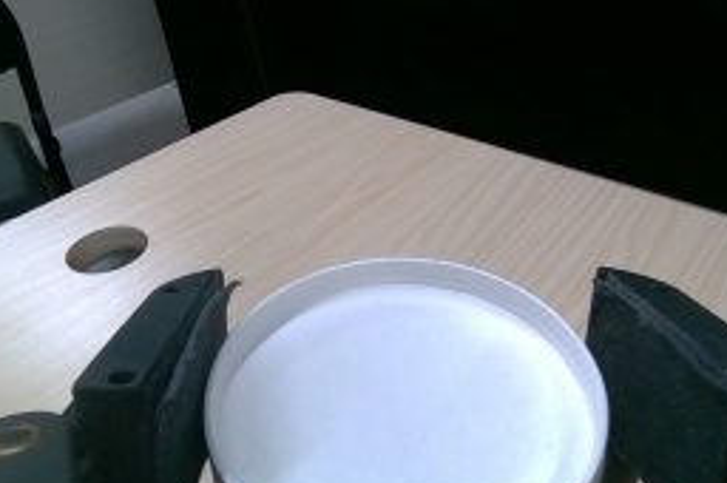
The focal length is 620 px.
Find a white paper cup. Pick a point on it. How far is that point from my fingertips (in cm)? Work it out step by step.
Where the fingertips would meet: pixel (399, 314), depth ≈ 11.4 cm
White paper cup: pixel (407, 402), depth ≈ 8.4 cm
Ahead = object depth - fingertip depth = 8.4 - 11.4 = -3.0 cm
Right of the fingertips ≈ -0.1 cm
Down from the fingertips ≈ 1.0 cm
Distance = √(ahead² + right² + down²) = √((-3.0)² + (-0.1)² + 1.0²) = 3.2 cm
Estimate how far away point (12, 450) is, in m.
0.06
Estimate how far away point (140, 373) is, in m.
0.07
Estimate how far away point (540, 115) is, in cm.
105.0
